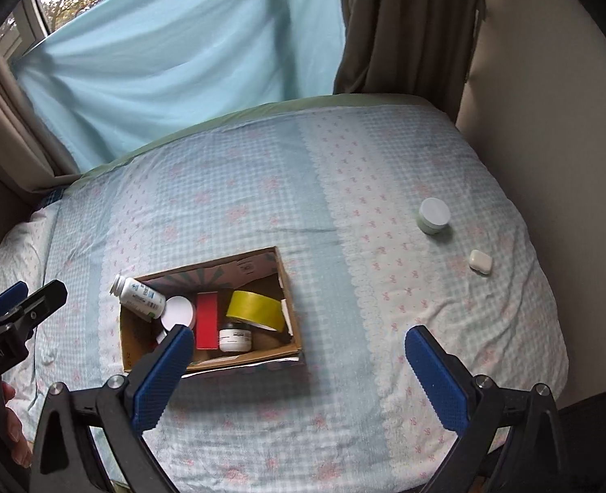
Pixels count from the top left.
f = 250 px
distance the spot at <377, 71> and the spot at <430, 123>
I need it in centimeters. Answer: 25.1 centimeters.
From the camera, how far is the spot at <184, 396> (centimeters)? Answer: 36.9 centimeters.
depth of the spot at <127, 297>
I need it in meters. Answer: 0.346 meters.
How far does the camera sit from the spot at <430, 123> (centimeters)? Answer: 63.9 centimeters.
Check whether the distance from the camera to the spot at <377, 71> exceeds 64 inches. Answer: No.
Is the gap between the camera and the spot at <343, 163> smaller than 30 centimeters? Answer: No.
